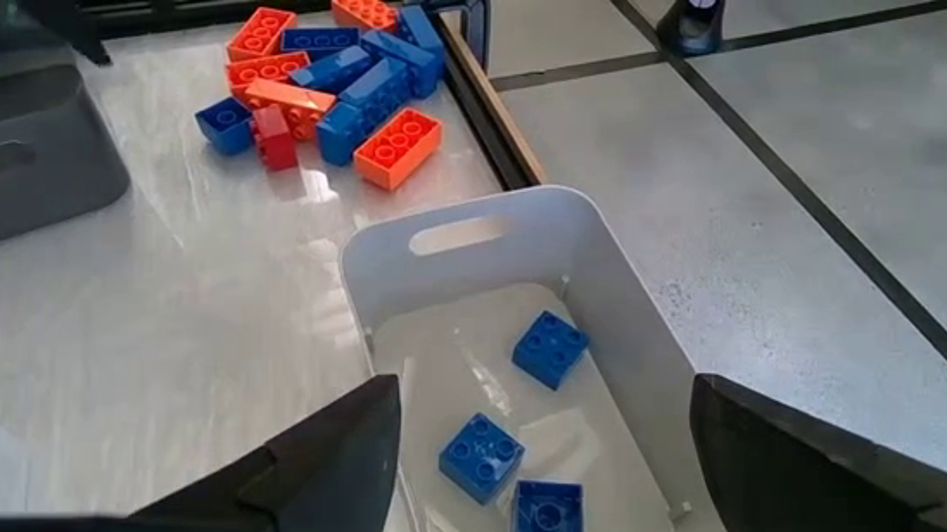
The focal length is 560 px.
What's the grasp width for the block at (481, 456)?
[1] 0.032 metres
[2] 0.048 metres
1
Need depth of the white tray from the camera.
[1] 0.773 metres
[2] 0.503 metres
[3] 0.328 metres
3
